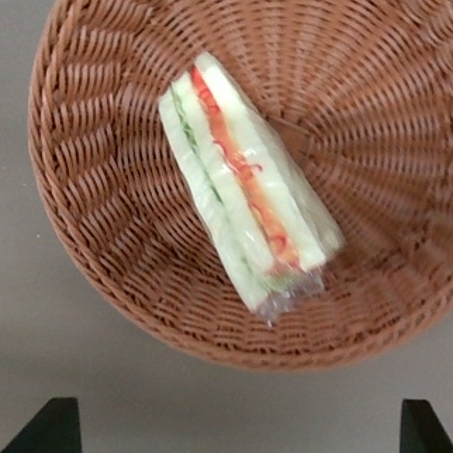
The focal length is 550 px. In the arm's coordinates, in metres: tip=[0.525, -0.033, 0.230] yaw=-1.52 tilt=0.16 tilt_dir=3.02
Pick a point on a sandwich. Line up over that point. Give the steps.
Sandwich: pixel (246, 201)
Spot straight below the gripper: (264, 270)
Error right in the picture ≈ -0.010 m
Error up in the picture ≈ 0.027 m
Picture right, in the arm's axes = (cos(yaw), sin(yaw)) = (cos(-1.52), sin(-1.52)) = (0.051, -0.999)
Picture up, in the arm's axes = (-sin(yaw), cos(yaw)) = (0.999, 0.051)
Move = error right × picture right + error up × picture up = -0.010 × (0.051, -0.999) + 0.027 × (0.999, 0.051) = (0.026, 0.011) m
Target = tip + move = (0.525, -0.033) + (0.026, 0.011) = (0.551, -0.022) m
Length of the move = √(0.026² + 0.011²) = 0.028 m
Lined up to begin with (within 0.02 m)? 0.028 ≥ 0.02, so no
